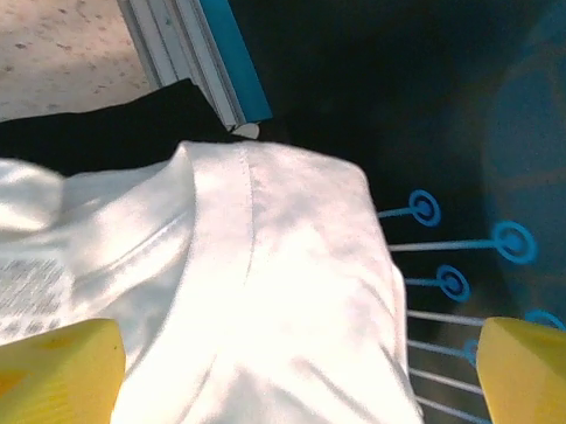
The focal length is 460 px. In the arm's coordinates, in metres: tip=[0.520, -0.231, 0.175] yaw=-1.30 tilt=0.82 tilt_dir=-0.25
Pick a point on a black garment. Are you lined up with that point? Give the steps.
Black garment: at (93, 126)
Going straight down, the gripper lands at: (206, 318)
Gap right in the image: about -0.036 m
Gap up in the image: about 0.081 m
Image right, in the arm's axes = (cos(yaw), sin(yaw)) = (cos(-1.30), sin(-1.30)) = (0.267, -0.964)
Image up, in the arm's axes = (-sin(yaw), cos(yaw)) = (0.964, 0.267)
Move = gap right * image right + gap up * image up = -0.036 * (0.267, -0.964) + 0.081 * (0.964, 0.267) = (0.068, 0.056) m
Goal = tip + move = (0.520, -0.231) + (0.068, 0.056) = (0.588, -0.175) m
Length of the move = sqrt(0.068^2 + 0.056^2) = 0.088 m
Lined up (within 0.02 m)? 0.088 >= 0.02, so no
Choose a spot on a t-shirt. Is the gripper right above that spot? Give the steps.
T-shirt: at (268, 284)
Going straight down, the gripper lands at: (206, 318)
Gap right in the image: about 0.021 m
Gap up in the image: about 0.010 m
Image right, in the arm's axes = (cos(yaw), sin(yaw)) = (cos(-1.30), sin(-1.30)) = (0.267, -0.964)
Image up, in the arm's axes = (-sin(yaw), cos(yaw)) = (0.964, 0.267)
Move = gap right * image right + gap up * image up = 0.021 * (0.267, -0.964) + 0.010 * (0.964, 0.267) = (0.015, -0.018) m
Goal = tip + move = (0.520, -0.231) + (0.015, -0.018) = (0.535, -0.249) m
Length of the move = sqrt(0.015^2 + (-0.018)^2) = 0.023 m
Lined up (within 0.02 m)? 0.023 >= 0.02, so no
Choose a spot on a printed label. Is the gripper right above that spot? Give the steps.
Printed label: at (18, 296)
Going straight down, the gripper lands at: (206, 318)
Gap right in the image: about -0.055 m
Gap up in the image: about 0.008 m
Image right, in the arm's axes = (cos(yaw), sin(yaw)) = (cos(-1.30), sin(-1.30)) = (0.267, -0.964)
Image up, in the arm's axes = (-sin(yaw), cos(yaw)) = (0.964, 0.267)
Move = gap right * image right + gap up * image up = -0.055 * (0.267, -0.964) + 0.008 * (0.964, 0.267) = (-0.007, 0.055) m
Goal = tip + move = (0.520, -0.231) + (-0.007, 0.055) = (0.513, -0.176) m
Length of the move = sqrt((-0.007)^2 + 0.055^2) = 0.055 m
Lined up (within 0.02 m)? 0.055 >= 0.02, so no
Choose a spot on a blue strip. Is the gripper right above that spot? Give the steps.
Blue strip: at (221, 9)
Going straight down, the gripper lands at: (206, 318)
Gap right in the image: about 0.032 m
Gap up in the image: about 0.176 m
Image right, in the arm's axes = (cos(yaw), sin(yaw)) = (cos(-1.30), sin(-1.30)) = (0.267, -0.964)
Image up, in the arm's axes = (-sin(yaw), cos(yaw)) = (0.964, 0.267)
Move = gap right * image right + gap up * image up = 0.032 * (0.267, -0.964) + 0.176 * (0.964, 0.267) = (0.178, 0.016) m
Goal = tip + move = (0.520, -0.231) + (0.178, 0.016) = (0.698, -0.215) m
Length of the move = sqrt(0.178^2 + 0.016^2) = 0.179 m
Lined up (within 0.02 m)? 0.179 >= 0.02, so no
